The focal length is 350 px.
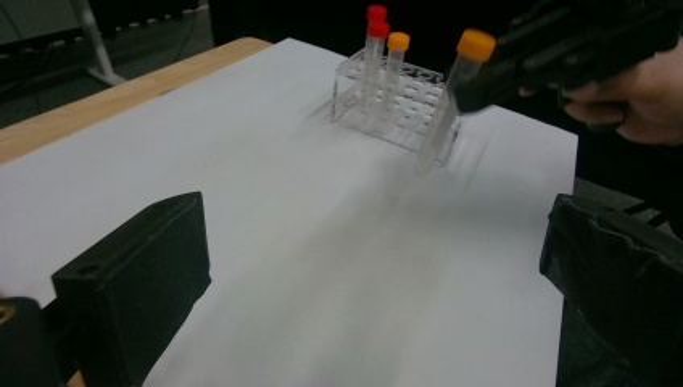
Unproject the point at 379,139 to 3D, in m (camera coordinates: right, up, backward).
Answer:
(0.046, 0.067, -0.431)

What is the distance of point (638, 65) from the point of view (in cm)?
21.9

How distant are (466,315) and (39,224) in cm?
35.4

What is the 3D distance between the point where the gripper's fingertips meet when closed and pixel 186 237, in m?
0.056

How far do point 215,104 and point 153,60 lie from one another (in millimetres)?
1719

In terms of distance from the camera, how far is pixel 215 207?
1.060ft

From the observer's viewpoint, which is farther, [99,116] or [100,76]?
[100,76]

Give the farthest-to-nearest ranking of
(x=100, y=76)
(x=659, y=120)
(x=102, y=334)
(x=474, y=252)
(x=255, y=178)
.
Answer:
(x=100, y=76)
(x=255, y=178)
(x=474, y=252)
(x=659, y=120)
(x=102, y=334)

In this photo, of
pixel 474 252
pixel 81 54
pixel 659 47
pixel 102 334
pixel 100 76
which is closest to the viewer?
pixel 102 334

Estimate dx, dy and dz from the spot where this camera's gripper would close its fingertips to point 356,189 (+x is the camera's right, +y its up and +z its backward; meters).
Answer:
(0.006, 0.007, -0.249)

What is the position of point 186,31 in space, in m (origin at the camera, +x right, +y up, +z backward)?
(-0.968, 1.013, -2.165)

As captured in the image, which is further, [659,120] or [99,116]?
[99,116]

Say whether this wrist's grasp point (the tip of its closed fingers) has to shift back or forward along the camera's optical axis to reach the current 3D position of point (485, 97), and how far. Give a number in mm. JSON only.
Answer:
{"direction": "forward", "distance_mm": 118}

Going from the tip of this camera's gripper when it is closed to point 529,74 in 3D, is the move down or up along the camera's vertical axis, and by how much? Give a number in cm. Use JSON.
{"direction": "up", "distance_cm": 7.6}

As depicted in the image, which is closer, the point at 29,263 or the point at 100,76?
the point at 29,263

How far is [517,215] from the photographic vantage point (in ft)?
1.171

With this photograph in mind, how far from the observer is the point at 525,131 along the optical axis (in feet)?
1.585

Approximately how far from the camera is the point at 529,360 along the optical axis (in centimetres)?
24.7

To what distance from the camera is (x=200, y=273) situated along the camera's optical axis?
0.084 meters

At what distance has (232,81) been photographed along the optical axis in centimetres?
50.3

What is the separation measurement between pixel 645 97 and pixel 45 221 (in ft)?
1.505

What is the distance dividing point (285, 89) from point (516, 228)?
1.144 feet

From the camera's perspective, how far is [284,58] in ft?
1.891

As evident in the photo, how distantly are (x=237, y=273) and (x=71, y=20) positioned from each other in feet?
5.806

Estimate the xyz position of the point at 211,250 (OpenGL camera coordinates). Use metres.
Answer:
(-0.107, -0.046, -0.288)

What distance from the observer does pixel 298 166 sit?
37.8 centimetres
